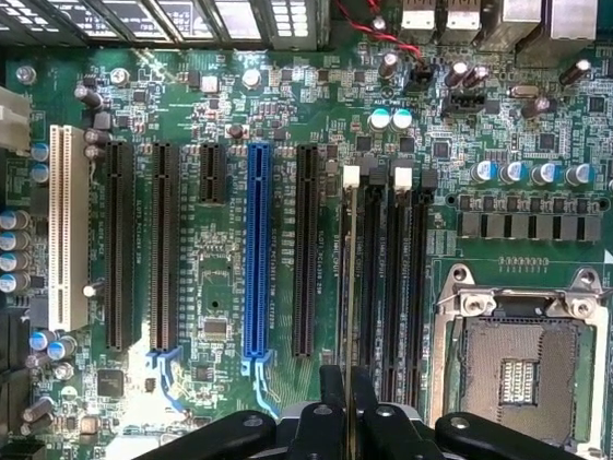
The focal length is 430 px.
Let me know the depth of the spot at pixel (336, 138). Reply in plain English.
It's roughly 7 inches from the lens.

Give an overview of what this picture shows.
A green computer motherboard fills the view, seen from above and crowded with slots, capacitors and small chips. Dark gripper fingers reach in from the bottom edge near a thin upright board. Metal ports and brackets line the top.

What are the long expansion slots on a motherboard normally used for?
They are used to plug in add-on cards, such as graphics or network cards.

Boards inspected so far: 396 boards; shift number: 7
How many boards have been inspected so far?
396 boards

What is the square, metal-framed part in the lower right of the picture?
It is the socket that holds the computer's processor.

From the camera, how far is the bare CPU socket seen at (519, 362)? Reply in plain English.
Approximately 7 inches.

